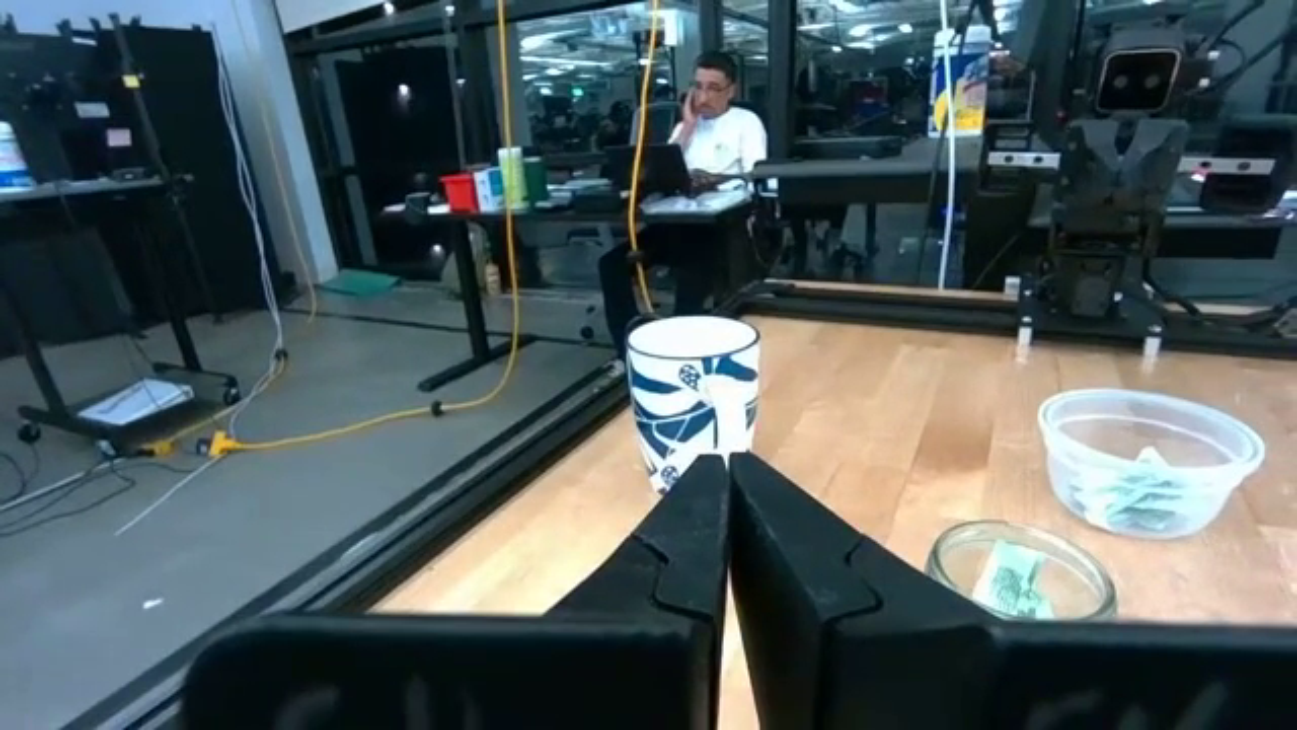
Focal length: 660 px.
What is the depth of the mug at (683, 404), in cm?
40.8
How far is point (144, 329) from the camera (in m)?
3.761
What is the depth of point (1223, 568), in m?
0.335
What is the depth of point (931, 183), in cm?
99.6
